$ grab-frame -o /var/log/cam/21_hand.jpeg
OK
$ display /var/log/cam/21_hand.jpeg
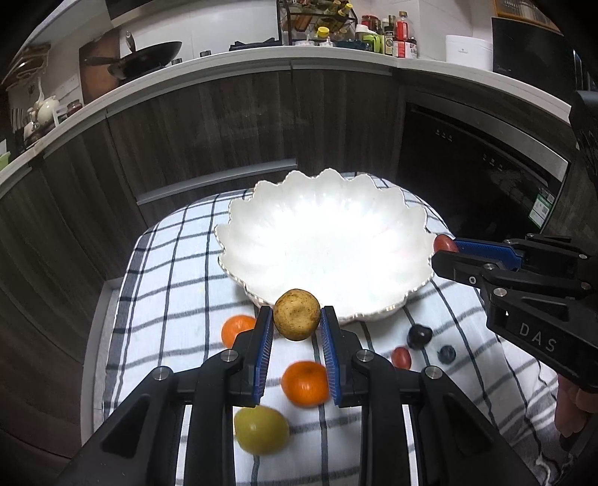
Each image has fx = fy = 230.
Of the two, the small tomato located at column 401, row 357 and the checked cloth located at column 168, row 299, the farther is the checked cloth.
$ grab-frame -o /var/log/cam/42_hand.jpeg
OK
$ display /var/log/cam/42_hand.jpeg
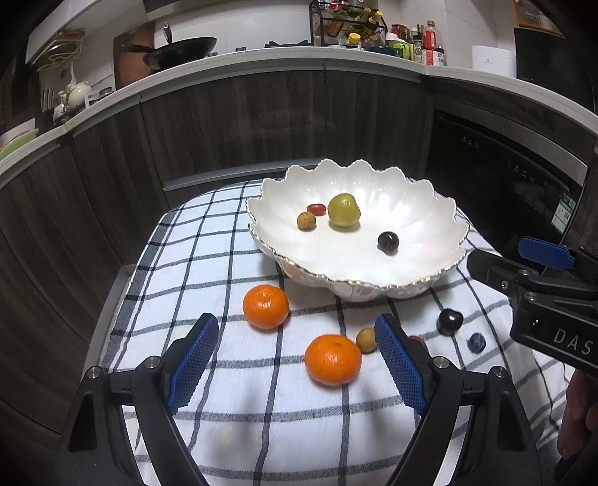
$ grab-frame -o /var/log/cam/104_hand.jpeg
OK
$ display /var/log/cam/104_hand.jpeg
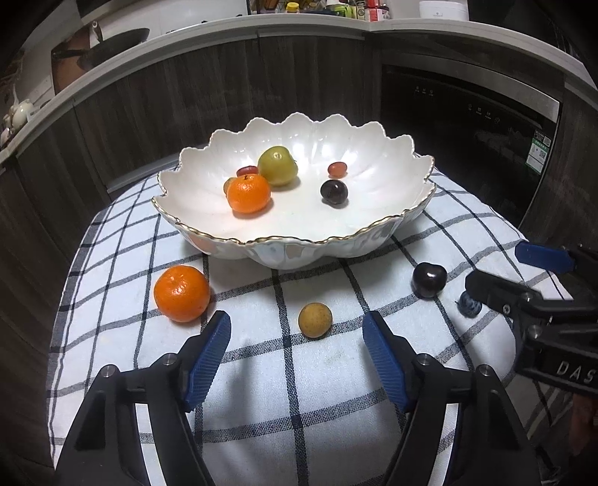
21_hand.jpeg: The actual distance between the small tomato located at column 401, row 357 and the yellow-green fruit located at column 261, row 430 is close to 15 cm.
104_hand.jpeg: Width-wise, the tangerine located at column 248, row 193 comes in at 5 cm.
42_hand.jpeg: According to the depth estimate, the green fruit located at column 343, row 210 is 30 cm from the camera.
